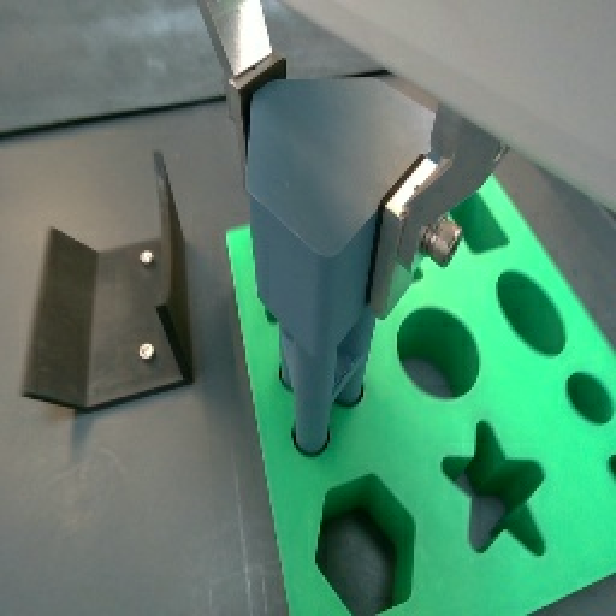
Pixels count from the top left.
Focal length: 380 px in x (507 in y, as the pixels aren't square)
**Question:** The spot at pixel (477, 299) closer than the spot at pixel (564, 460)? Format: JSON
**Answer:** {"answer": false}

**Question:** The spot at pixel (301, 63) vs the spot at pixel (229, 333): is the first one farther from the camera? Format: JSON
**Answer:** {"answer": true}

**Question:** Can you measure the spot at pixel (564, 460) to the spot at pixel (229, 333) in centimeters? Format: JSON
**Answer:** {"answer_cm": 23.9}

**Question:** Give me the depth of the spot at pixel (49, 210). [centimeters] Format: JSON
**Answer:** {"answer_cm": 38.1}

**Question:** Say the depth of the spot at pixel (237, 287). [centimeters] Format: JSON
**Answer:** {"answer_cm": 27.0}

